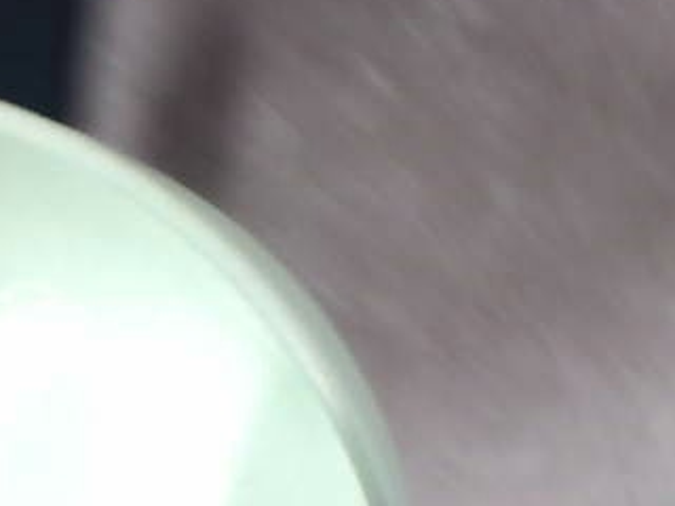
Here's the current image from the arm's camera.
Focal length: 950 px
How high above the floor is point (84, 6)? Approx. 0.0 centimeters
